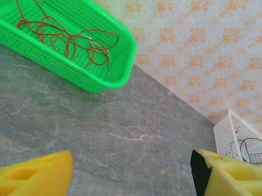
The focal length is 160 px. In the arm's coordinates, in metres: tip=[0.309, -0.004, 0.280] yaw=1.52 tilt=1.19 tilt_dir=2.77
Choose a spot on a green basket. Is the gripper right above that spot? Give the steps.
Green basket: at (123, 62)
Spot straight below the gripper: (36, 193)
Error right in the image: about 0.114 m
Error up in the image: about 0.327 m
Image right, in the arm's axes = (cos(yaw), sin(yaw)) = (cos(1.52), sin(1.52)) = (0.051, 0.999)
Image up, in the arm's axes = (-sin(yaw), cos(yaw)) = (-0.999, 0.051)
Move = error right * image right + error up * image up = 0.114 * (0.051, 0.999) + 0.327 * (-0.999, 0.051) = (-0.321, 0.131) m
New position = tip + move = (0.309, -0.004) + (-0.321, 0.131) = (-0.012, 0.127) m
Length of the move = sqrt((-0.321)^2 + 0.131^2) = 0.347 m
Lined up (within 0.02 m)? 0.347 >= 0.02, so no
